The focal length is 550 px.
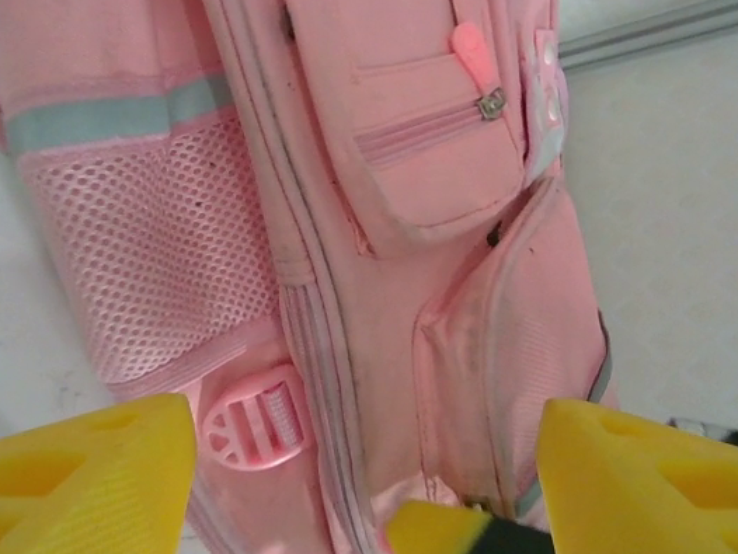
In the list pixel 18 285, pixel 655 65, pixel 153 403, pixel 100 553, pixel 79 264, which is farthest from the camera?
pixel 655 65

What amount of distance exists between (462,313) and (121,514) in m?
0.154

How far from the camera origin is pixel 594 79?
0.726m

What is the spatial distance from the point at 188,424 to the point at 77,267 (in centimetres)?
7.6

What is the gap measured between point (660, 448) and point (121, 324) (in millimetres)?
134

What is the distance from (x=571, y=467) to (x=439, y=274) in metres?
0.136

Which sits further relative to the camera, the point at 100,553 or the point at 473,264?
the point at 473,264

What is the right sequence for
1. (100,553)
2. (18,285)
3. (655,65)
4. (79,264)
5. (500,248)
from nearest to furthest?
(100,553) → (79,264) → (18,285) → (500,248) → (655,65)

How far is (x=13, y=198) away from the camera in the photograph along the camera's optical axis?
181mm

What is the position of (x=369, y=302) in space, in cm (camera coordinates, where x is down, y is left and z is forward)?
(0.8, 0.0, 18.5)

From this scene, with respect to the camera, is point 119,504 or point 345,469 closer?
point 119,504

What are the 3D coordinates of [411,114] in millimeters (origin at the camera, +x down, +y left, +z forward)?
(-57, -15, 191)

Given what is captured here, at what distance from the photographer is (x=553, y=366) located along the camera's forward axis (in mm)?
238

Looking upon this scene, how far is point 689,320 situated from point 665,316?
0.082ft

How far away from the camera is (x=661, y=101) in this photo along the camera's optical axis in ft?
2.216

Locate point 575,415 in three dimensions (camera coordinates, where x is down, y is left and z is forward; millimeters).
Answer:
(21, -31, 83)

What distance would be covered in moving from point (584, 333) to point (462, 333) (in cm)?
9.6

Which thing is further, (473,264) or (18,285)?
(473,264)

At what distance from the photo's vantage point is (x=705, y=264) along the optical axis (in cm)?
63.5

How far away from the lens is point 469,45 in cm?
21.4

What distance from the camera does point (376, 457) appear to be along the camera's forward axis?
0.196 meters

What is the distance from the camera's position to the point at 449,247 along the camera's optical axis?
0.711 ft

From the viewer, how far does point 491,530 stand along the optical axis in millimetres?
170
